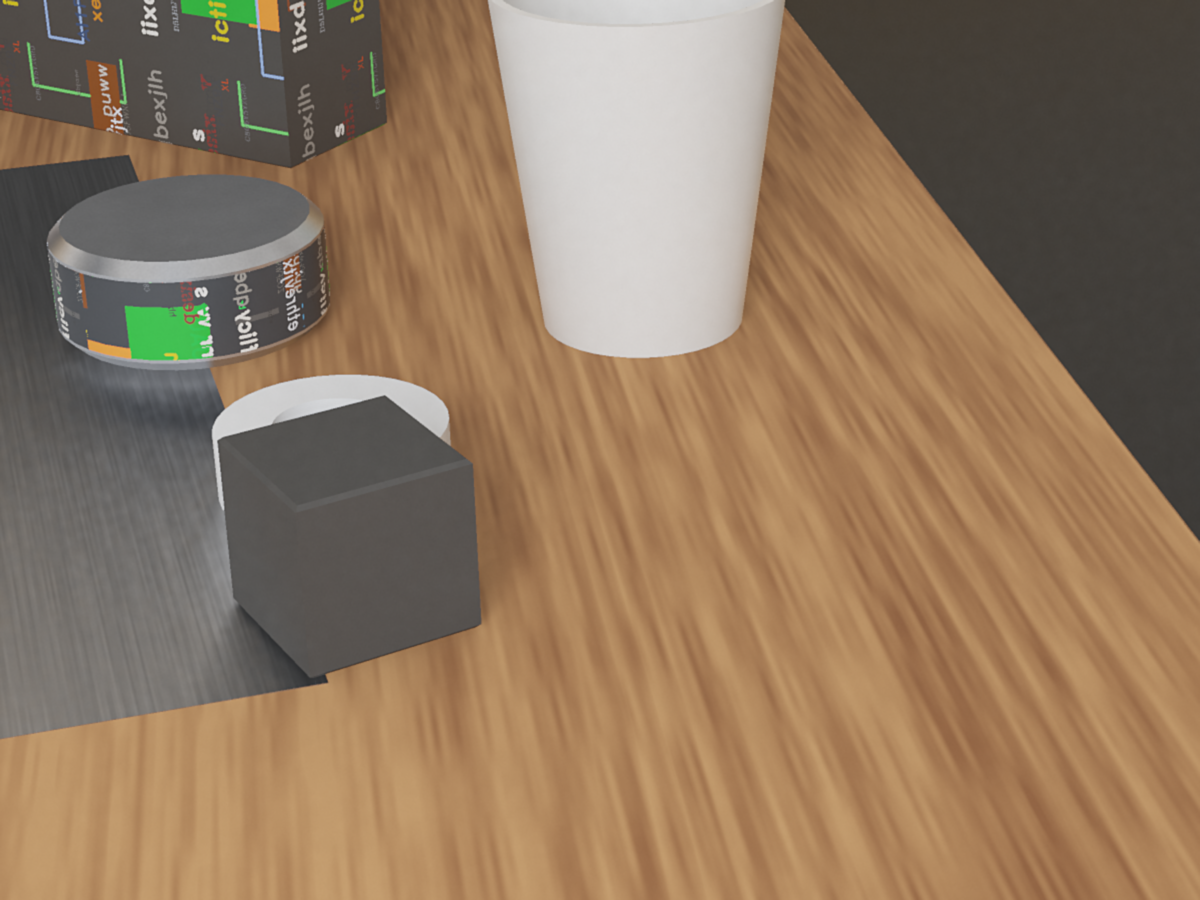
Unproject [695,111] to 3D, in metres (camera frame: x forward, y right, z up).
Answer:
(0.703, 0.027, 0.096)

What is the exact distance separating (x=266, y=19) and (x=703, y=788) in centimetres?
44.1

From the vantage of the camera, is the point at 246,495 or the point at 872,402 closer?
the point at 246,495

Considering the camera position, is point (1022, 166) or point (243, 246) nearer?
point (243, 246)

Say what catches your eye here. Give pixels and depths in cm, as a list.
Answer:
- cube (350, 533): 56.9 cm

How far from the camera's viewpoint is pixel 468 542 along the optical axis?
0.587m

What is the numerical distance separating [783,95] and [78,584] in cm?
43.8

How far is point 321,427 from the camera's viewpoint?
0.597m

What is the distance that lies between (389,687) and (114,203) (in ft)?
0.856

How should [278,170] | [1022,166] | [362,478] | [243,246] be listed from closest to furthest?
[362,478] → [243,246] → [278,170] → [1022,166]

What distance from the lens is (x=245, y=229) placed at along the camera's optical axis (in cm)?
75.1

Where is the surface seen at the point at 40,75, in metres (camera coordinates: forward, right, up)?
(0.959, -0.217, 0.145)

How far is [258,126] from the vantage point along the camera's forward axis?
907mm

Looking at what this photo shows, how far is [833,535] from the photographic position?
25.12 inches

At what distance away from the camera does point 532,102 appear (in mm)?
713

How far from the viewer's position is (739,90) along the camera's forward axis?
709 millimetres

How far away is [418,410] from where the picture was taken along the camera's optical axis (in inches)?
26.30

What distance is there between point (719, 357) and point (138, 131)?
306mm
